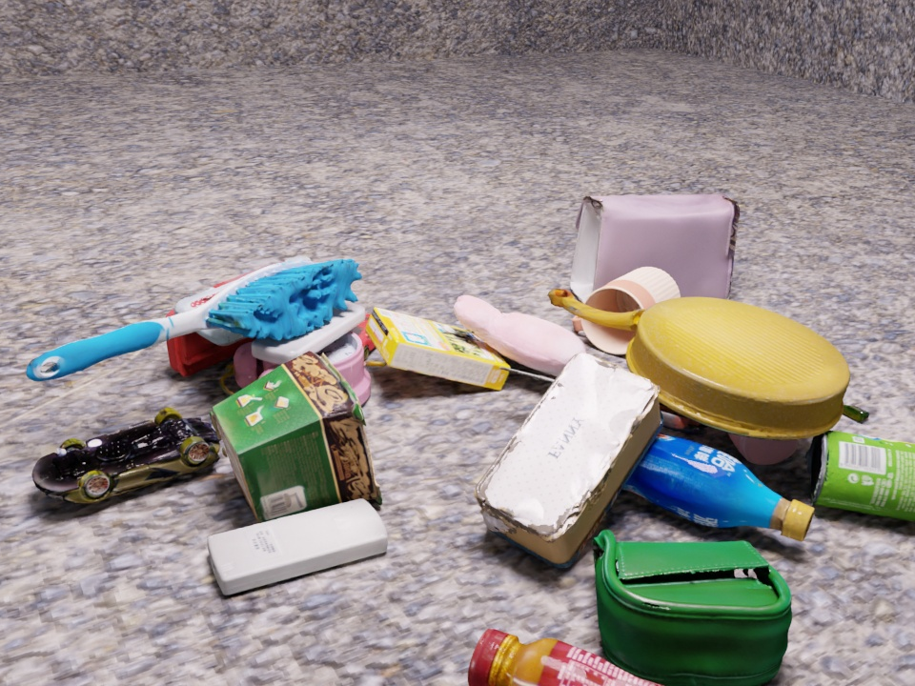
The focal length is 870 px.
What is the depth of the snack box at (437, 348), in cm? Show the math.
Opposite edges: (365, 331), (510, 367)
Real span ≈ 15.9 cm
Span in pixels = sqrt((510 - 365)^2 + (367 - 331)^2) = 149 px
Depth = focal length * real span / span in pixels = 870 * 15.9 / 149 = 92.8 cm
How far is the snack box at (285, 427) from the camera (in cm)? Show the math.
Opposite edges: (304, 353), (377, 508)
Real span ≈ 14.5 cm
Span in pixels = sqrt((377 - 304)^2 + (508 - 353)^2) = 171 px
Depth = focal length * real span / span in pixels = 870 * 14.5 / 171 = 73.8 cm
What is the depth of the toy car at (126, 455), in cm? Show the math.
Opposite edges: (36, 486), (213, 429)
Real span ≈ 16.2 cm
Span in pixels = sqrt((213 - 36)^2 + (486 - 429)^2) = 186 px
Depth = focal length * real span / span in pixels = 870 * 16.2 / 186 = 75.8 cm
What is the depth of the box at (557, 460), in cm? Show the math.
Opposite edges: (623, 367), (513, 543)
Real span ≈ 17.0 cm
Span in pixels = sqrt((623 - 513)^2 + (543 - 367)^2) = 208 px
Depth = focal length * real span / span in pixels = 870 * 17.0 / 208 = 71.1 cm
